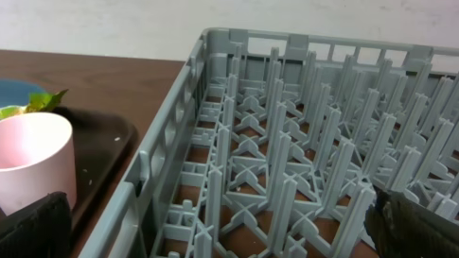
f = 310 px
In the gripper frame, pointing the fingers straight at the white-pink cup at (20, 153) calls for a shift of 0.177 m left and 0.082 m down.
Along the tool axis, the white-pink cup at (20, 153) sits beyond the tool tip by 0.158 m.
